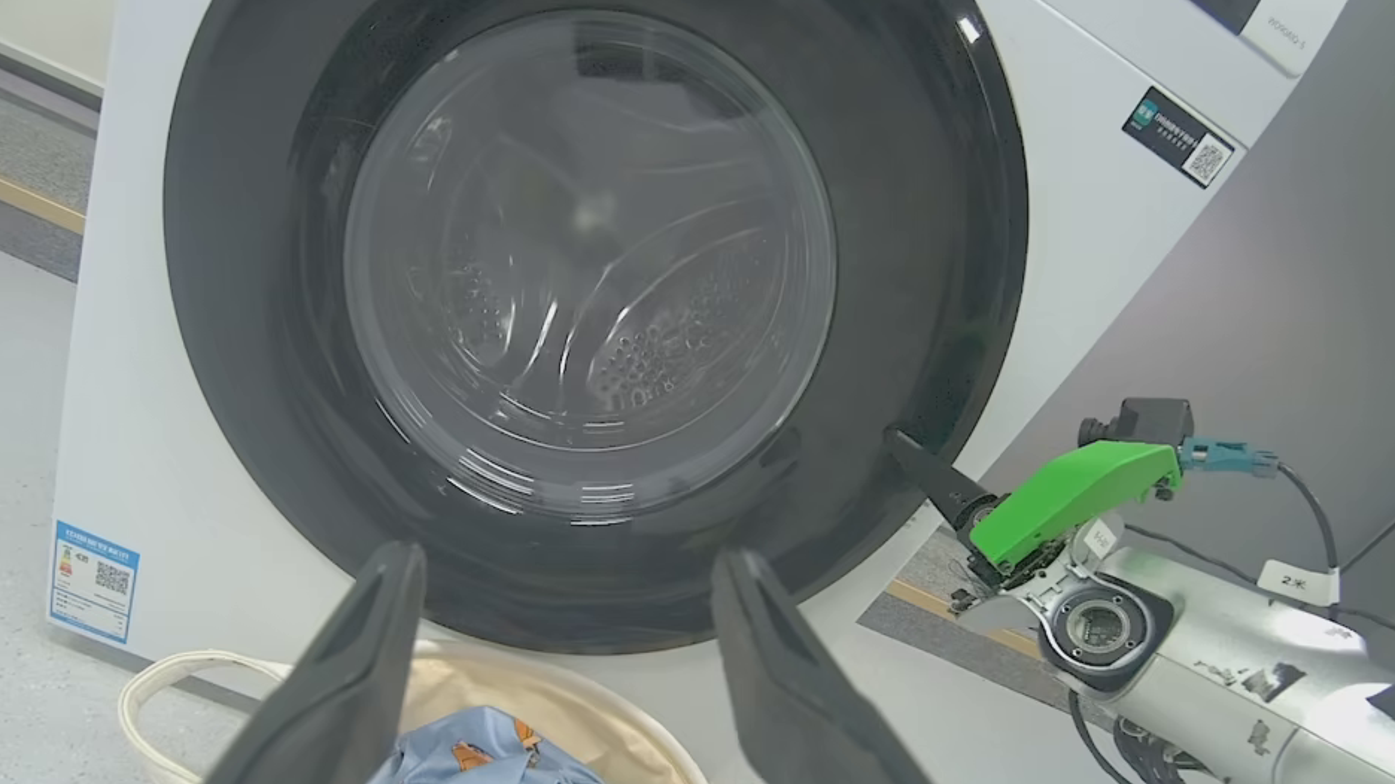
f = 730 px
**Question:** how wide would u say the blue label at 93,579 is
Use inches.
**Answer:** 2.9

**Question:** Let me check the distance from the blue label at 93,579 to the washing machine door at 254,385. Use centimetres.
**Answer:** 28.1

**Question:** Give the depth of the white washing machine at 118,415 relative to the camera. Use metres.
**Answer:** 0.508

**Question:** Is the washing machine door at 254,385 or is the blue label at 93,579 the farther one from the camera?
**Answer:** blue label

